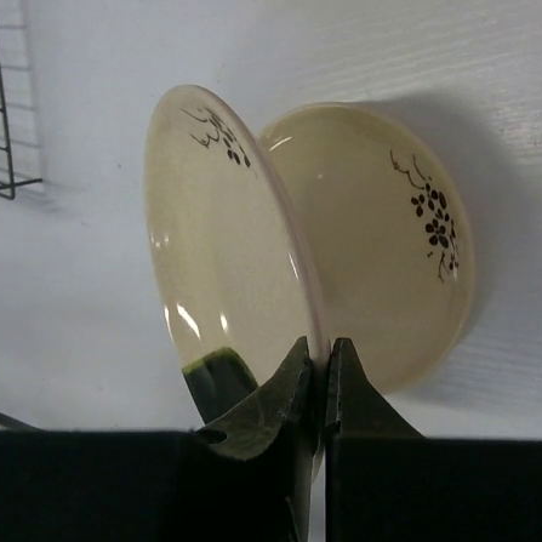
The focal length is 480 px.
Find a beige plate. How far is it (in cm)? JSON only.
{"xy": [375, 199], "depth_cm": 23.7}
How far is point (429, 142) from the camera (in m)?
0.217
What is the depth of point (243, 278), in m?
0.200
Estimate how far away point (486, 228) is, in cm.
21.3
